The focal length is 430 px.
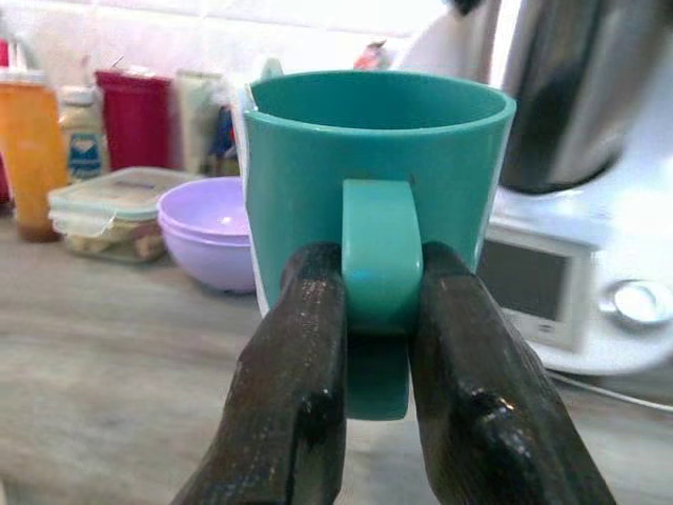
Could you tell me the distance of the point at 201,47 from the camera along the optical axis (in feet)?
2.123

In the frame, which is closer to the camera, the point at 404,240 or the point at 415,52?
the point at 404,240

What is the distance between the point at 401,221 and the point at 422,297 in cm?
1.7

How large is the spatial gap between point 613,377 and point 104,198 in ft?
1.539

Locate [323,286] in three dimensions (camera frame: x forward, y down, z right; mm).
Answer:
(73, 7, -2)

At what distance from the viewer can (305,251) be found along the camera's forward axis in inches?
3.49

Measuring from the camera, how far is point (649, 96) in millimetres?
344

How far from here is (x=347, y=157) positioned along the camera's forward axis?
9.3cm

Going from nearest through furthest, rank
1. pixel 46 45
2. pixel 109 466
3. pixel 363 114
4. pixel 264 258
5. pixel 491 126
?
pixel 491 126 → pixel 264 258 → pixel 363 114 → pixel 109 466 → pixel 46 45

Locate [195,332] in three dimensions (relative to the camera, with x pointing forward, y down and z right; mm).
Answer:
(325, 69, -109)

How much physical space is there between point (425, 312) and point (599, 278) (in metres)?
0.297

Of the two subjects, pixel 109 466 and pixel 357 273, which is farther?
pixel 109 466

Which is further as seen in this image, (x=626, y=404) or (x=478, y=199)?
(x=626, y=404)

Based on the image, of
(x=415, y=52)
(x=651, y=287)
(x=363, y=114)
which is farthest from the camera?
(x=415, y=52)

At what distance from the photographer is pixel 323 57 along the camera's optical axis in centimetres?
61.1

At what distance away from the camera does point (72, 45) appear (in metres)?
0.693

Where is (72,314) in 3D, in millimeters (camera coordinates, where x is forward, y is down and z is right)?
(330, 55, -208)

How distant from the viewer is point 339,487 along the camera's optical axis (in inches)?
2.72

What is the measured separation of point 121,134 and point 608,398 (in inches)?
25.70

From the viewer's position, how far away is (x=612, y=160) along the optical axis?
0.346 meters

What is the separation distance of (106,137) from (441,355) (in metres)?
0.682

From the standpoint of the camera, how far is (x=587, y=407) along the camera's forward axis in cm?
29.2

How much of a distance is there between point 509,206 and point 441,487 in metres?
0.316
